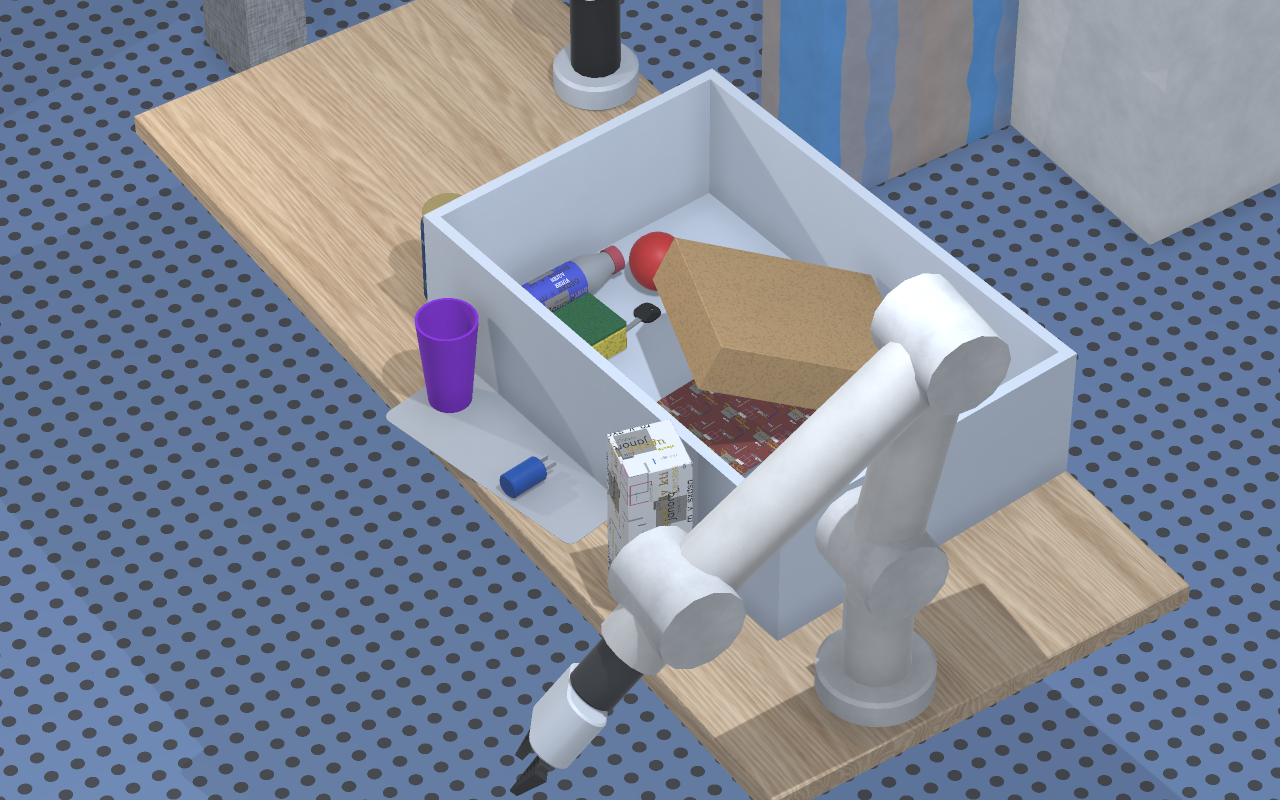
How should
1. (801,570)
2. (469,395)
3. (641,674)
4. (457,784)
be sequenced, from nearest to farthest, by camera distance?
(641,674) → (801,570) → (469,395) → (457,784)

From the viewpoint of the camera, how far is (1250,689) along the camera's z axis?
5.590 m

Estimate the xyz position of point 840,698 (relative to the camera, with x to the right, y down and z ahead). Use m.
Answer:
(0.201, 0.299, 4.368)

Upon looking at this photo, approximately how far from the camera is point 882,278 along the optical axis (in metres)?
4.752

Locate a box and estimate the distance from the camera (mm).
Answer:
[767,322], 4593 mm

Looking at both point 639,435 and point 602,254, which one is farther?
point 602,254

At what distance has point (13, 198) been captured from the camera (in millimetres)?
6298

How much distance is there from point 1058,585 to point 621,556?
0.607m

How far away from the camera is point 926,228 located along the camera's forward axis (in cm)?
624.3

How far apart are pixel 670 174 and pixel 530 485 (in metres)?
0.477

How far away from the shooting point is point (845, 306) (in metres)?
4.685

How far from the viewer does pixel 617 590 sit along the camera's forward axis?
4.126 metres

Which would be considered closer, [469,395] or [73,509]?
[469,395]

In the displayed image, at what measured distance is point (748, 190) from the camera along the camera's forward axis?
4.902 m

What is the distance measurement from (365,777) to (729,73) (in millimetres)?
1476

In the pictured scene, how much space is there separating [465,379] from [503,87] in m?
0.554

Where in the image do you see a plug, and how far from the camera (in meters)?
(525, 476), 4.609 meters

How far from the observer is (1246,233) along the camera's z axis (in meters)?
6.233

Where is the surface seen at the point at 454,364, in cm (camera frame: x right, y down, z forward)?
(-19.8, -3.8, 465.9)
